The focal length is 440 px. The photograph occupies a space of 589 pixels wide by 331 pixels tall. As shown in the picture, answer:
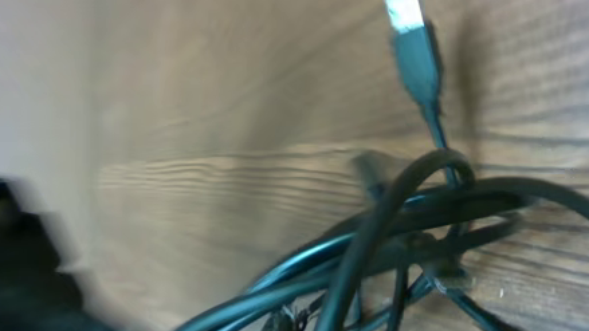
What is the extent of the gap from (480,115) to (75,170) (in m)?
0.790

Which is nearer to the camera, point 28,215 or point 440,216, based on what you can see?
point 440,216

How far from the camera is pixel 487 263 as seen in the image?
175 mm

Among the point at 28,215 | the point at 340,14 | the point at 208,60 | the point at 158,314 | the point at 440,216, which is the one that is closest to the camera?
the point at 440,216

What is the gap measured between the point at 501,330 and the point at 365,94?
0.434 feet

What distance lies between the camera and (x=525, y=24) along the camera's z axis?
0.165 metres

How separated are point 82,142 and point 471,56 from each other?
78.5cm

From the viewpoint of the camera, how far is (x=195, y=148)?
42.5cm

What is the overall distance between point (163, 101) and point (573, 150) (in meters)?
0.439

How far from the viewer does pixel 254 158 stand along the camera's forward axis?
33.2 cm

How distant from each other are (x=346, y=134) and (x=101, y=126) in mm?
628

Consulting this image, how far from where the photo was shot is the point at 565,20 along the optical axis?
153 millimetres

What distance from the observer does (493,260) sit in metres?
0.173

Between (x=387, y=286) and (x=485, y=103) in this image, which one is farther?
(x=387, y=286)

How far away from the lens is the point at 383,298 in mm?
221

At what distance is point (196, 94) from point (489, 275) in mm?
326

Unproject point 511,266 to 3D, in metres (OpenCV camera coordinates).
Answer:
(0.086, 0.040, 0.166)

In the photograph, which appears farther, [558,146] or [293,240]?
[293,240]

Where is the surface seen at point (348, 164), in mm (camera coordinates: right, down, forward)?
(31, -1, 246)

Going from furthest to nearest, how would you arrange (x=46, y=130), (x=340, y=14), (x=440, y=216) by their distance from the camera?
1. (x=46, y=130)
2. (x=340, y=14)
3. (x=440, y=216)

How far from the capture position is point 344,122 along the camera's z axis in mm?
250

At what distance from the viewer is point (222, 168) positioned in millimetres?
377

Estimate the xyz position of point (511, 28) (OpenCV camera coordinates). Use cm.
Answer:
(8.7, -5.5, 17.0)
